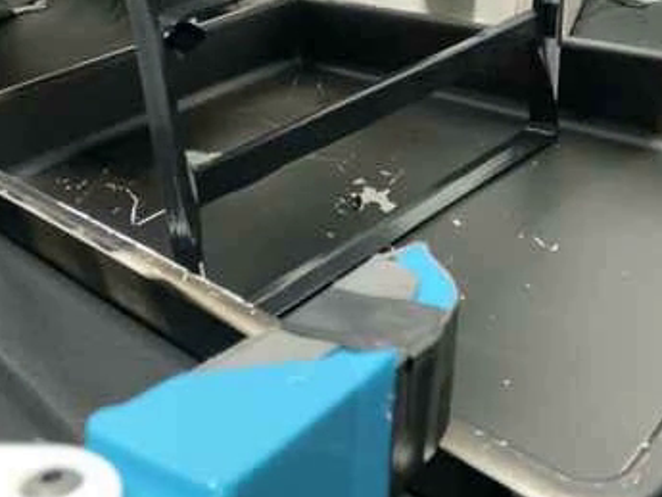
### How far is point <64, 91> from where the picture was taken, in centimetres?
48.1

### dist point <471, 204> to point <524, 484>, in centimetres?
21.7

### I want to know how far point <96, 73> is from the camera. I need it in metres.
0.492

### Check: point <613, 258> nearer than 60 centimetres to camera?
yes

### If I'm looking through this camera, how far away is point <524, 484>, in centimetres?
21.1

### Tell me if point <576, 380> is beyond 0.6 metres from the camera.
no

